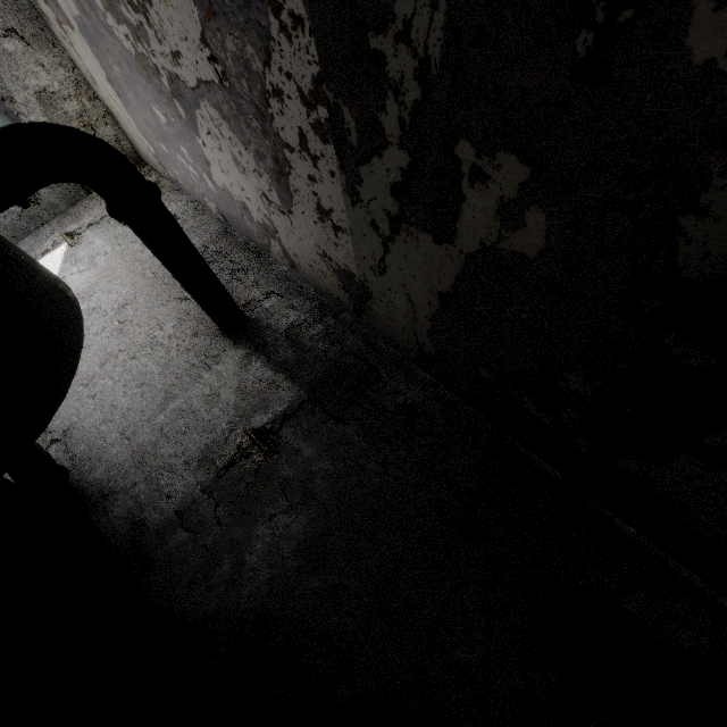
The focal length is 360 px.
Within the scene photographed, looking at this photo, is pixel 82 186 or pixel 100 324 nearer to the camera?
pixel 100 324

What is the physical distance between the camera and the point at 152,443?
6832 millimetres

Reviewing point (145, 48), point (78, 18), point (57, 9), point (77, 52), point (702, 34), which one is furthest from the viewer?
point (77, 52)

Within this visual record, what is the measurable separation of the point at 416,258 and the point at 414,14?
7.41 feet

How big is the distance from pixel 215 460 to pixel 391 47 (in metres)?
6.33

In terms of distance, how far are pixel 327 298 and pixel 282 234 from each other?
157 cm

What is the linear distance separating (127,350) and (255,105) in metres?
5.79

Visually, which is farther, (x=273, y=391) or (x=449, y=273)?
(x=273, y=391)

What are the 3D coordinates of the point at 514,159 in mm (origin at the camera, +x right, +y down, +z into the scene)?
(1080, -1463, 2607)

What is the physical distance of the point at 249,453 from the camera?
655 cm

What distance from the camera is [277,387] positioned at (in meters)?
7.06

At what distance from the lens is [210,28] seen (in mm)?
3990

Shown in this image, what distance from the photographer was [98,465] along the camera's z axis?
6.76 metres

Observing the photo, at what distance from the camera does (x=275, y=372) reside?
284 inches

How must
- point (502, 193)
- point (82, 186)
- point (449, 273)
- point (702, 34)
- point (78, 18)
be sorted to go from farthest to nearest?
1. point (82, 186)
2. point (78, 18)
3. point (449, 273)
4. point (502, 193)
5. point (702, 34)

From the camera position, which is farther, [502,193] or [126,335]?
[126,335]

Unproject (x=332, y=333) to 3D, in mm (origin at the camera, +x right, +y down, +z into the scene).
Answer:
(-641, -618, 7457)

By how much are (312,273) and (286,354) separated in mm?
1732

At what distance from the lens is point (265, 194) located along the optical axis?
20.3 ft

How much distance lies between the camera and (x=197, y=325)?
25.9ft

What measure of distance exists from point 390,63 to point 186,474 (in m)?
6.61

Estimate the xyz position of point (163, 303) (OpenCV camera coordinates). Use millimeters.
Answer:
(-4550, -1354, 8250)

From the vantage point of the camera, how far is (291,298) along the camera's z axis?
7945mm
